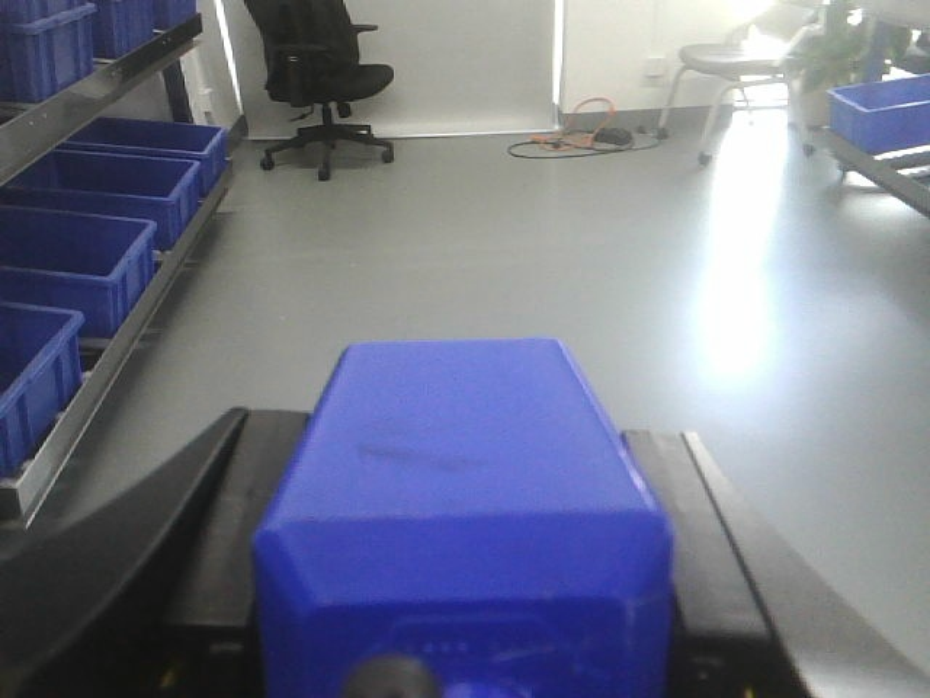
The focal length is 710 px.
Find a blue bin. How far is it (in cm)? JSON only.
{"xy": [462, 522], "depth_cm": 7.3}
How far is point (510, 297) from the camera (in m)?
2.332
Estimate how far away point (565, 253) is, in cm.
258.6
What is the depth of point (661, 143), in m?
3.656
